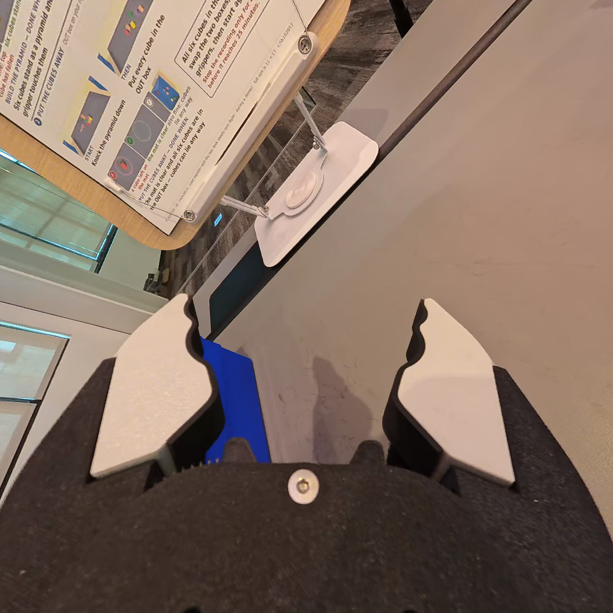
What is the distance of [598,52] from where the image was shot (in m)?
0.190

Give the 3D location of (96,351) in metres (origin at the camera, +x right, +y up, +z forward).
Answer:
(-2.238, -0.484, 2.738)

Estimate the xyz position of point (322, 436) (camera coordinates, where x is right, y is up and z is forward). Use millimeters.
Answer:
(14, -118, 234)

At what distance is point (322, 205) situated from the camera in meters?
0.356

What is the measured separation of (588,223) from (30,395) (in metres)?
3.332

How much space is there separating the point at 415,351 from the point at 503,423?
0.033 m

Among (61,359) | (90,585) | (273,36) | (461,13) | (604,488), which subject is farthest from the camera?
(61,359)

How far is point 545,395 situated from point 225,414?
0.247 m

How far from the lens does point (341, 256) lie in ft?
0.990

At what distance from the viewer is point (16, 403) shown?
2089 millimetres

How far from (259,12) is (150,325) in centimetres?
28.6

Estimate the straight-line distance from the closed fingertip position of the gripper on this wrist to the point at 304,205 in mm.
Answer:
279

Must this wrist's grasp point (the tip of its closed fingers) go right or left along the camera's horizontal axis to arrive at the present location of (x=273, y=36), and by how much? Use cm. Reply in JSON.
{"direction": "left", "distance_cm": 2.8}

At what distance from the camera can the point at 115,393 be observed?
7.1 centimetres

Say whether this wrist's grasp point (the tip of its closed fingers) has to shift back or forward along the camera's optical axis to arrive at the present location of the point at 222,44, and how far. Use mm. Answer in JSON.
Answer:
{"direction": "forward", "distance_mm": 84}

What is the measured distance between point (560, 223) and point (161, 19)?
0.351 metres

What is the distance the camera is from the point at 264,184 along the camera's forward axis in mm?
2497

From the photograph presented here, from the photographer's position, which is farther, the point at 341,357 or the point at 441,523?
the point at 341,357

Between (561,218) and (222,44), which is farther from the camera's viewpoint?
(222,44)

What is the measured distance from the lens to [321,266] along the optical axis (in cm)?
32.0

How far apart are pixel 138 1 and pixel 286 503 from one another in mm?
362

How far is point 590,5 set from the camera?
0.678 ft

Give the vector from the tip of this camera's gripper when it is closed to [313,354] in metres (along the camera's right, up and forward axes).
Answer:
(0.009, -0.060, 0.132)

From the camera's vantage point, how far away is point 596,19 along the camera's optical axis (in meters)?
0.199

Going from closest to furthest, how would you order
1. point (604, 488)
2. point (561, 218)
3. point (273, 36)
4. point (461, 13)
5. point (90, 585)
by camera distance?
point (90, 585), point (604, 488), point (561, 218), point (273, 36), point (461, 13)

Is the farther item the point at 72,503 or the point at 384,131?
the point at 384,131

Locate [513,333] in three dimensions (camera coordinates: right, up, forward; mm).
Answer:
(133, -17, 165)
